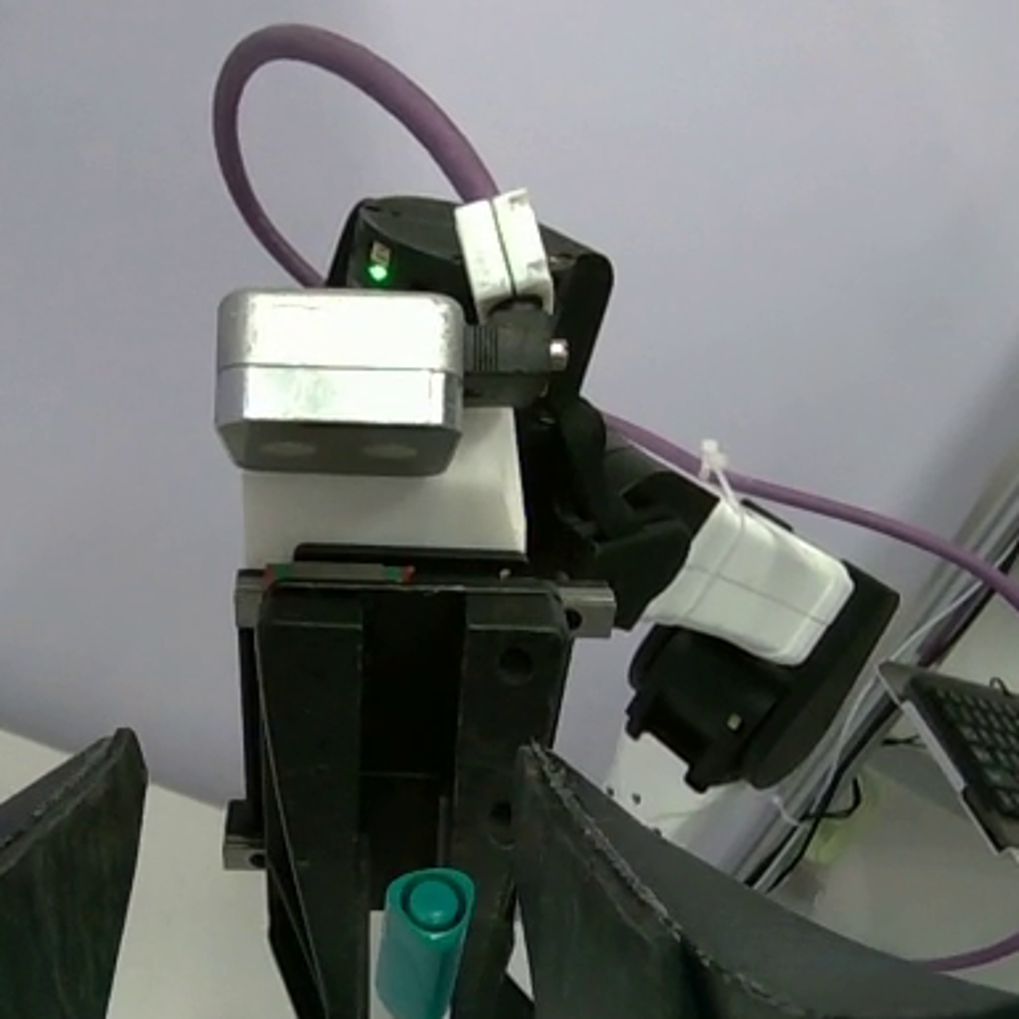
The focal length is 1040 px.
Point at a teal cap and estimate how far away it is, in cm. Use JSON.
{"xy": [427, 914], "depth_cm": 14.4}
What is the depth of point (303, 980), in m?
0.246
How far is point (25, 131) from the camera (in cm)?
73.7
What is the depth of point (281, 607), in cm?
20.5
